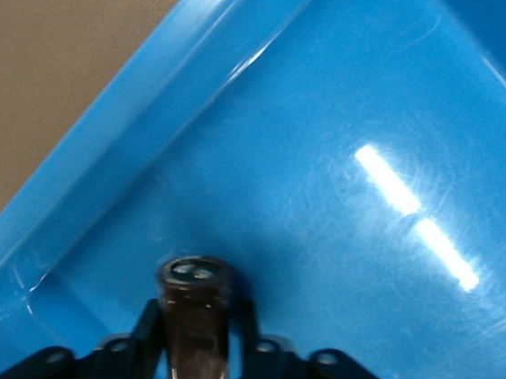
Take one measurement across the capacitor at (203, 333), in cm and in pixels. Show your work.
Real size ≈ 2.4 cm
Endpoints: (165, 333), (228, 333)
Size in the image = 228 - 165 = 63 px
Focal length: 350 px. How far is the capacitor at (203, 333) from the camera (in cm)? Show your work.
Distance = focal length * real size / size in the image = 350 * 2.4 / 63 = 13.3 cm
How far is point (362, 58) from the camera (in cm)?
12.5
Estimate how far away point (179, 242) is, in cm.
15.0
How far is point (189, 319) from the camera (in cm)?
13.1
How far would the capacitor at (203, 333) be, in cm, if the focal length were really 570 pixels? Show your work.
Distance = focal length * real size / size in the image = 570 * 2.4 / 63 = 21.7 cm
